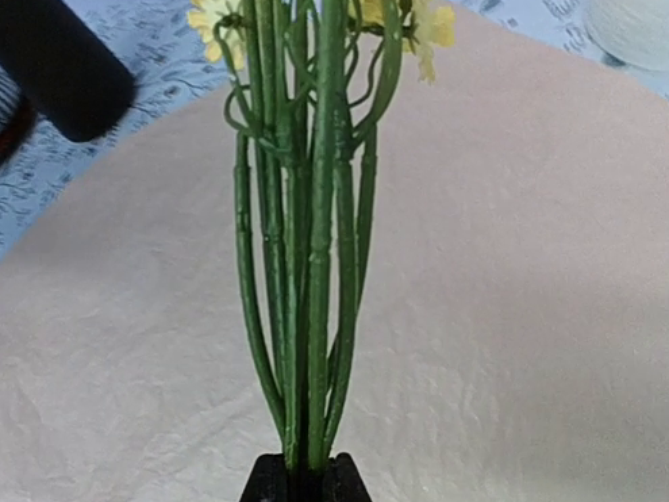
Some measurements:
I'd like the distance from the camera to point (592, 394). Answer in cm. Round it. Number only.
20
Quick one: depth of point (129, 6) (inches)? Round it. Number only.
22
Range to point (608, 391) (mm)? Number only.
193
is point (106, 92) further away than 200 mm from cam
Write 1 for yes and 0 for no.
1
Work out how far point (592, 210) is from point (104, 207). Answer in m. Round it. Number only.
0.36
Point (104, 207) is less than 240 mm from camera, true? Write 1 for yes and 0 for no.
0
